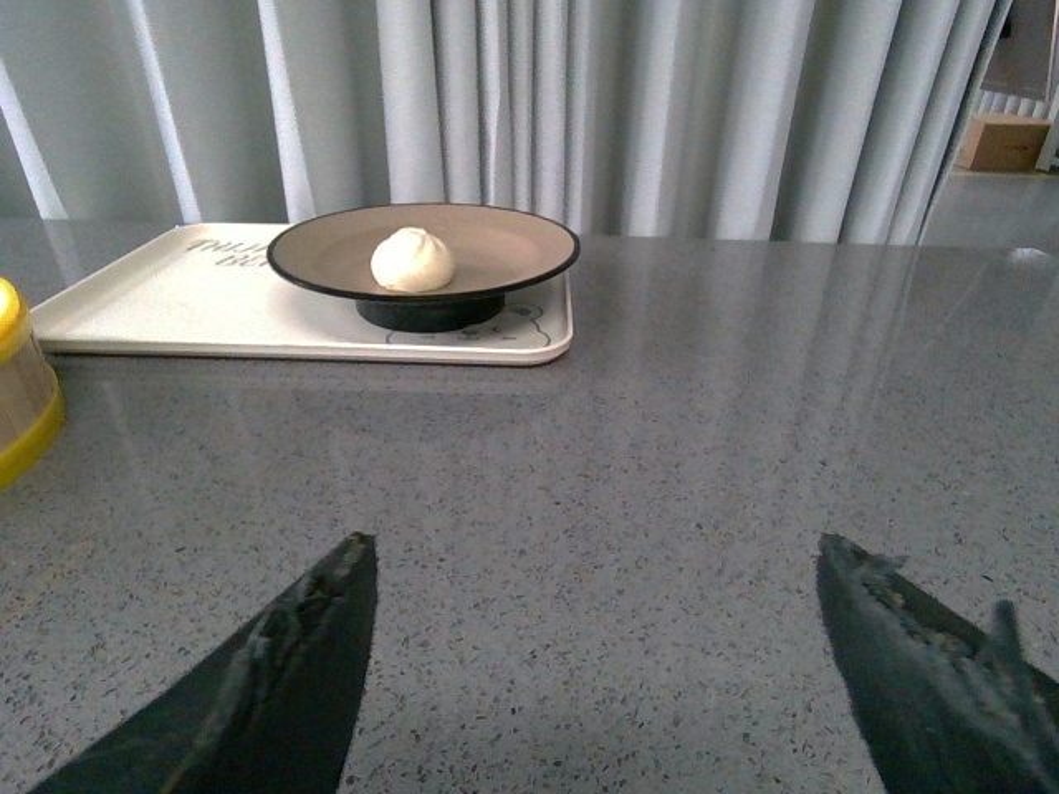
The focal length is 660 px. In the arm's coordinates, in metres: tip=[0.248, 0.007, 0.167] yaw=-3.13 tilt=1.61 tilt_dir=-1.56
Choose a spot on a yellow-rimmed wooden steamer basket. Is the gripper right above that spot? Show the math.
Yellow-rimmed wooden steamer basket: at (30, 397)
Going straight down, the gripper lands: below the image
Error right in the image ≈ -0.263 m
Error up in the image ≈ 0.213 m
Image right, in the arm's axes = (cos(yaw), sin(yaw)) = (cos(-3.13), sin(-3.13)) = (-1.000, -0.012)
Image up, in the arm's axes = (-sin(yaw), cos(yaw)) = (0.012, -1.000)
Move = error right × image right + error up × image up = -0.263 × (-1.000, -0.012) + 0.213 × (0.012, -1.000) = (0.266, -0.210) m
Target = tip + move = (0.248, 0.007) + (0.266, -0.210) = (0.514, -0.203) m
Length of the move = √(0.266² + (-0.210)²) = 0.339 m
Lined up (within 0.02 m)? 0.339 ≥ 0.02, so no
